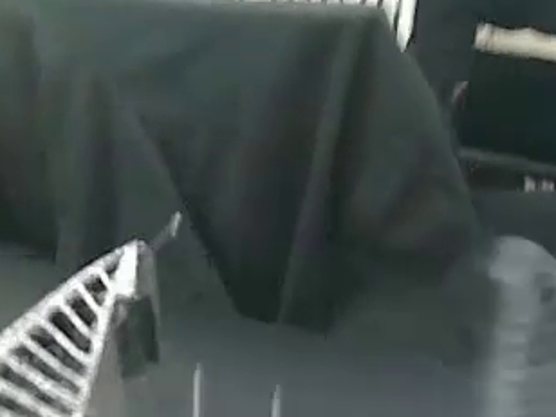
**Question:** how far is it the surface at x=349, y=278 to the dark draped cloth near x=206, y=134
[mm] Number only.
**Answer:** 139

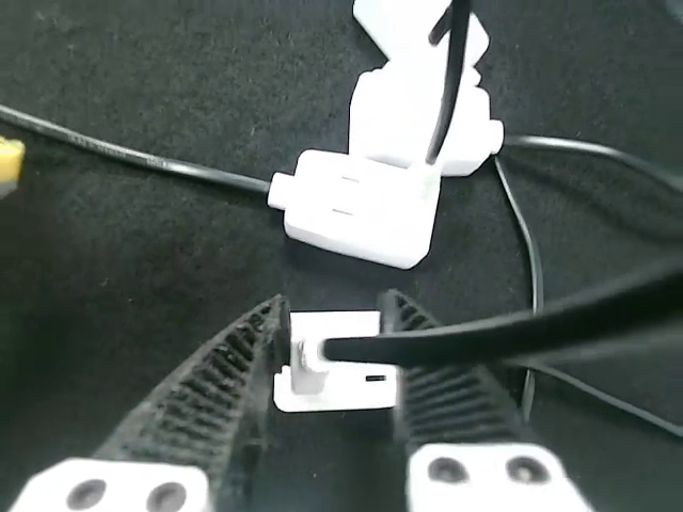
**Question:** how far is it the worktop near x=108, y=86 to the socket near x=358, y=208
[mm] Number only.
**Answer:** 102

